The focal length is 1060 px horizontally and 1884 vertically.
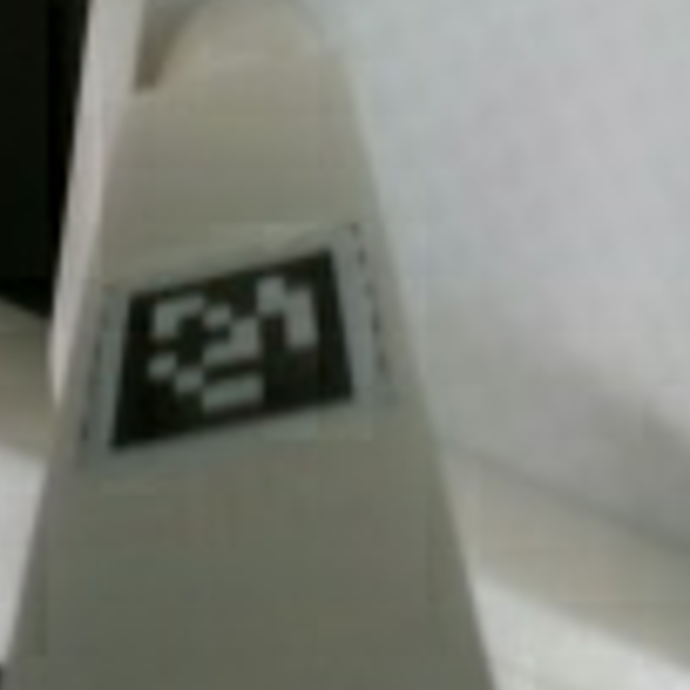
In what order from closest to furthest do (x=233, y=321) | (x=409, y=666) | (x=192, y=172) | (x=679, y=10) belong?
(x=409, y=666)
(x=233, y=321)
(x=192, y=172)
(x=679, y=10)

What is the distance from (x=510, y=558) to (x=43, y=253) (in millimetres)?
81

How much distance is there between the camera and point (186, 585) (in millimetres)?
73

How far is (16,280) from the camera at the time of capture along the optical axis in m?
0.176

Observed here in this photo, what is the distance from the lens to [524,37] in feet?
0.573

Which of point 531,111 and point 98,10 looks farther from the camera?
point 531,111

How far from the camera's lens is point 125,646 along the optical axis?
6.9cm

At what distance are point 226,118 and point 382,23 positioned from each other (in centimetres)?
4.5

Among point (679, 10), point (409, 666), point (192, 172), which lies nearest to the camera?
point (409, 666)

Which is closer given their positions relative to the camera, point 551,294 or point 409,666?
point 409,666

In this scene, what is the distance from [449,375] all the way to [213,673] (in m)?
0.123

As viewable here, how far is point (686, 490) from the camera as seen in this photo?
0.194 m

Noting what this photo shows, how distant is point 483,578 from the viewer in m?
0.168

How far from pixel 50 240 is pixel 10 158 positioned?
10mm

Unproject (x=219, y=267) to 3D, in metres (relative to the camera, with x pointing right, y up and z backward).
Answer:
(-0.012, 0.004, -0.106)

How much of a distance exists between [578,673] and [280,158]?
7.6cm

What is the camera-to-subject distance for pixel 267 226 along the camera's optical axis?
0.366 feet

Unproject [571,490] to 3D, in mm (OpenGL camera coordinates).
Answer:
(39, -14, -193)

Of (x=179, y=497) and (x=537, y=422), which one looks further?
(x=537, y=422)

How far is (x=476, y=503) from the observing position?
18.0 centimetres

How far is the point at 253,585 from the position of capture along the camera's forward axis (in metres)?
0.072

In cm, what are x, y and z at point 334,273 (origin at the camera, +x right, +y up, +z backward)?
(-0.1, 0.4, -10.2)

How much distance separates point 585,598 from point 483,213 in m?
0.038
